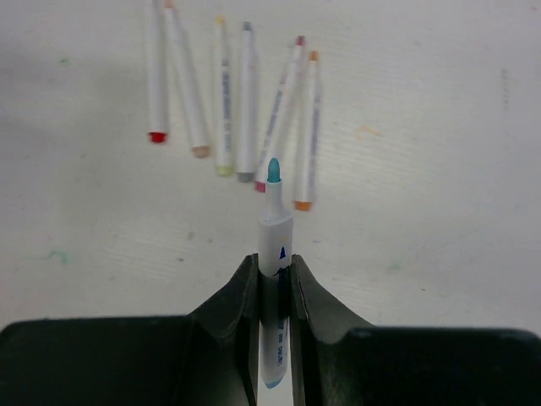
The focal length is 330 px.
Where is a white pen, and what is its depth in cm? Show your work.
Pixel: (247, 139)
Endpoints: (244, 182), (250, 24)
Apparent size = sqrt((250 - 244)**2 + (182 - 24)**2) = 158 px
Real size ~ 11.2 cm
Distance from the camera = focal length * real size / apparent size = 330 * 11.2 / 158 = 23.4 cm
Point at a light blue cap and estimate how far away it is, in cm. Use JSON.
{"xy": [273, 178], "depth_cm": 14.6}
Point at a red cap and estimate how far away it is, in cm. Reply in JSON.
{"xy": [156, 137], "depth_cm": 24.1}
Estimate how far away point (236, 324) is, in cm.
7.5
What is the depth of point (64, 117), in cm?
24.6
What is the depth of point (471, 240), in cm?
24.5
